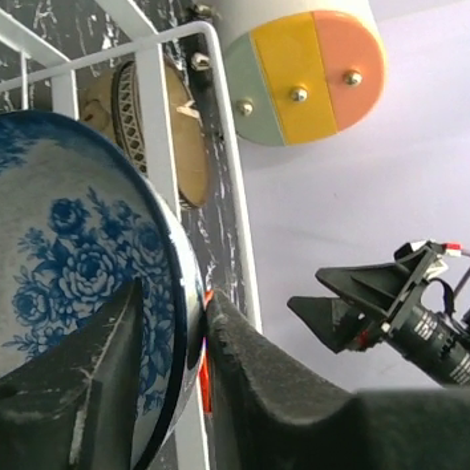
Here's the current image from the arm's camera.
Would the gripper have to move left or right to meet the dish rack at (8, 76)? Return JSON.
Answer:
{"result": "left"}
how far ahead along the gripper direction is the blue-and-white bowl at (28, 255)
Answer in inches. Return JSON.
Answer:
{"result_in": 1}
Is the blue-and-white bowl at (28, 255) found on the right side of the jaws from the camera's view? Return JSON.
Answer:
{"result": false}
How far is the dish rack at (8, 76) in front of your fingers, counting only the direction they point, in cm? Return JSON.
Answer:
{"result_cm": 20}
